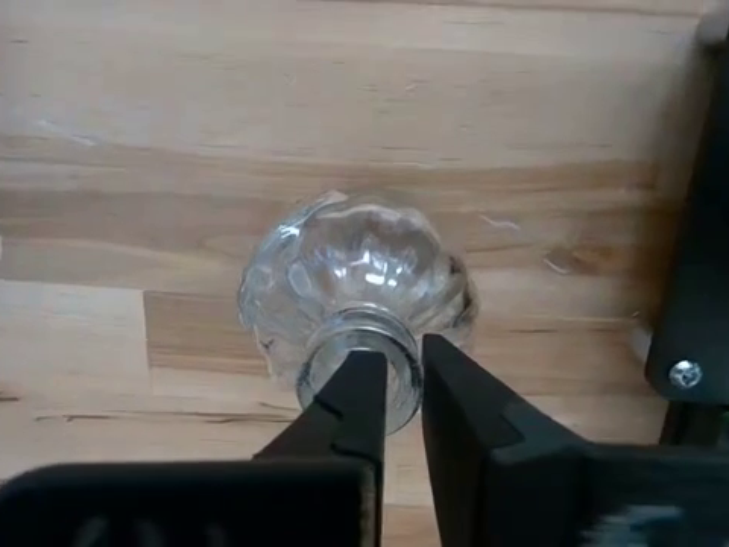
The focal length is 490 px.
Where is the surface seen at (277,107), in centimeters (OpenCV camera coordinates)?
(-2.9, -5.5, 16.3)

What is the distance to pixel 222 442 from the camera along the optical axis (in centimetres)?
20.0

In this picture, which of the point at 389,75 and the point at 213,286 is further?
the point at 213,286

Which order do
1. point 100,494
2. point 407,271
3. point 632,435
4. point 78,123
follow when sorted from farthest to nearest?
point 632,435 → point 78,123 → point 407,271 → point 100,494

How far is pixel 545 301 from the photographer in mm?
182

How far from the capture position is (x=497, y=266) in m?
0.18

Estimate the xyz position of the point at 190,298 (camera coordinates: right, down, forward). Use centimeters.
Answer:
(-6.5, 0.9, 18.2)

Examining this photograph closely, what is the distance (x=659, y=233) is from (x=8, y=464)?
0.899 feet

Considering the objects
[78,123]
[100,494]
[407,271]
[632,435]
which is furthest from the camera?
[632,435]

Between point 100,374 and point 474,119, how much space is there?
17.0 centimetres

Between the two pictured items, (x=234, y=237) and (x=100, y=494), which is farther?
(x=234, y=237)

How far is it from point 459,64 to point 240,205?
0.09 meters

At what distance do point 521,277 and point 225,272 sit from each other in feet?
0.35

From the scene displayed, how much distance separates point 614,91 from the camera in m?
0.16

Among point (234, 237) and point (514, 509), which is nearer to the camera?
point (514, 509)

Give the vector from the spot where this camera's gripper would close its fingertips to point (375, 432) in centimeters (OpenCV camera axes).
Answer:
(-0.7, 0.2, -4.5)

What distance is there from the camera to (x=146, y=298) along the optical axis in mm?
182

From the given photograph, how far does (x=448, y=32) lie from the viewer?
0.16 m

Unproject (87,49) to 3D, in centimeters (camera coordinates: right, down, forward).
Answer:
(-9.1, -7.3, 15.8)

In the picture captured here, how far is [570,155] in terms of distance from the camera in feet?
0.55

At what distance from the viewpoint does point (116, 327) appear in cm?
18.6

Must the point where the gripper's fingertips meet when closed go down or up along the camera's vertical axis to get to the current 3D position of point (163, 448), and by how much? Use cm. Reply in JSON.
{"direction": "down", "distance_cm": 5.4}

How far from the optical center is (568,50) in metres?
0.16

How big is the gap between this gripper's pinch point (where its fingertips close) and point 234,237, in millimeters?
92

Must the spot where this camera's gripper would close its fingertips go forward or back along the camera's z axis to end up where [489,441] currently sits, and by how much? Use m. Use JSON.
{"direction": "back", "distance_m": 0.047}

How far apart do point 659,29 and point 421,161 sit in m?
0.08

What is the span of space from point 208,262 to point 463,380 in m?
0.12
